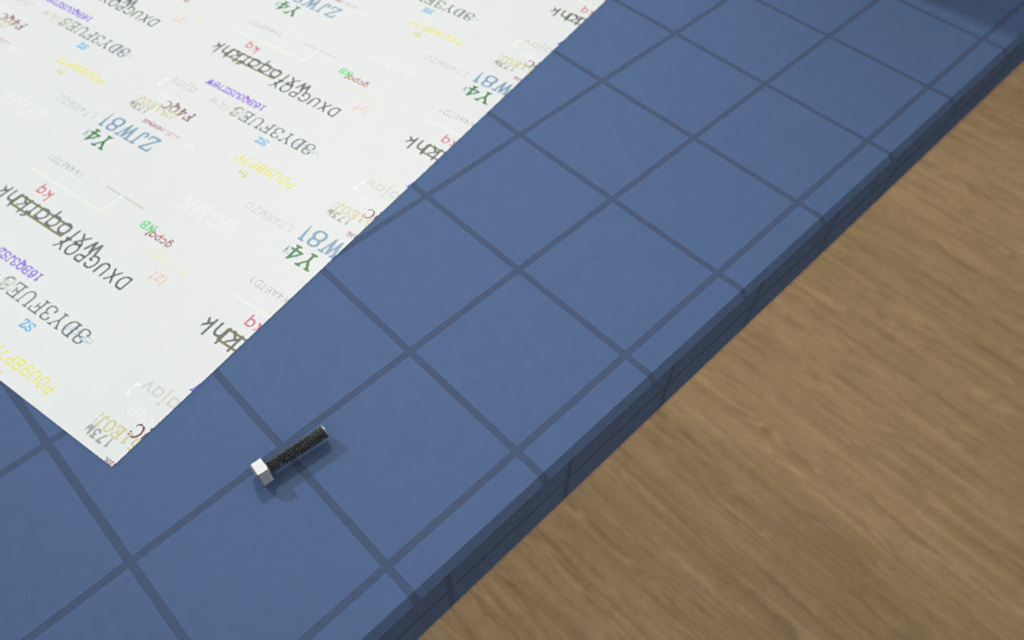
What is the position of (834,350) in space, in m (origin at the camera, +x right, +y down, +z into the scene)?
(0.523, 0.050, 1.270)

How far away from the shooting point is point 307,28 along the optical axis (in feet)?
1.014

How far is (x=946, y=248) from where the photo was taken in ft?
4.595

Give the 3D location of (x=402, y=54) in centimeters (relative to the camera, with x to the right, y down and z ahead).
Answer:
(-4.2, -10.2, 30.0)

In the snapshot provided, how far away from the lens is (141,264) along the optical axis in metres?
0.239

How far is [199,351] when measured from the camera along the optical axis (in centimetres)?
22.1

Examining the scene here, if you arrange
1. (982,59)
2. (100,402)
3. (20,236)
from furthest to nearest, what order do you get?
(982,59) → (20,236) → (100,402)

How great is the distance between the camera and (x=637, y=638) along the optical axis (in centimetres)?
100.8

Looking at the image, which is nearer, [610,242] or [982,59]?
[610,242]

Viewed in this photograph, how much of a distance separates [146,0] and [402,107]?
0.127m

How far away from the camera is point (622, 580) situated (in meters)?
1.051

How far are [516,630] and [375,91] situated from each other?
873mm

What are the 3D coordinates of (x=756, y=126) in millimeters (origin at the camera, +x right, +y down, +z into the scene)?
(87, -69, 279)

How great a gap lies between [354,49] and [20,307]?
0.149 metres

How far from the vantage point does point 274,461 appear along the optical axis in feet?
0.646

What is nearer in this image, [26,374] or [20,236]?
[26,374]

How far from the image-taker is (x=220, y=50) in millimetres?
300

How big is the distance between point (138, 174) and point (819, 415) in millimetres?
1129

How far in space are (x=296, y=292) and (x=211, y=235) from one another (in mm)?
37

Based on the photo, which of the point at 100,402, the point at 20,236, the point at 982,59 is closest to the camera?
the point at 100,402

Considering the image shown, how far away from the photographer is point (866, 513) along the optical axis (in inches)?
43.70

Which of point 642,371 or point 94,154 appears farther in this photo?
point 94,154

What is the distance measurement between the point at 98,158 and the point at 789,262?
23.2 cm
